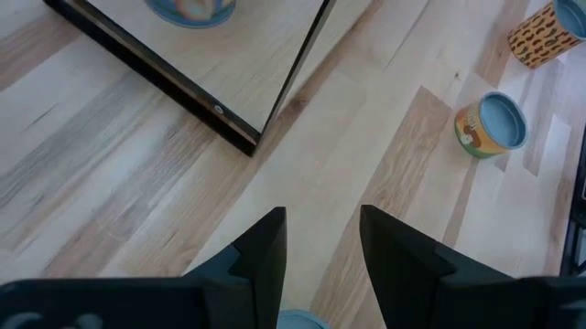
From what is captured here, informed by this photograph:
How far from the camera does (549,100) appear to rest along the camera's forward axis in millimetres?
393

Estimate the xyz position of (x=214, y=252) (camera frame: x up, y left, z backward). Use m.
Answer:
(-0.062, 0.059, -0.216)

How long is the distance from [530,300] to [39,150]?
0.263 m

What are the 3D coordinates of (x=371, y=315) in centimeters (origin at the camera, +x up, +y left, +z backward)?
(-12.0, -6.1, -23.8)

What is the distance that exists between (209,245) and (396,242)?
171 mm

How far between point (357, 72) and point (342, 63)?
0.018 meters

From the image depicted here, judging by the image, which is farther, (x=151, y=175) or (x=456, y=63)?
(x=456, y=63)

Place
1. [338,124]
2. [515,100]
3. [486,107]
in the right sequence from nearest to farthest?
[338,124] < [486,107] < [515,100]

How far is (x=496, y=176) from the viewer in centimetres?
32.4

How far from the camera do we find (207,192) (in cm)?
22.6

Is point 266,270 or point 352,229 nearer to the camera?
point 266,270

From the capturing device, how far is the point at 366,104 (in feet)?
0.974

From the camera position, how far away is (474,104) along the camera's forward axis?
1.013 feet

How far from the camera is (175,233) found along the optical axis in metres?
0.212

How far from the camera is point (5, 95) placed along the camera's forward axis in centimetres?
20.3

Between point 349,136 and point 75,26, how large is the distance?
0.243 meters

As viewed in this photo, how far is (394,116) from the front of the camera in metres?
0.303

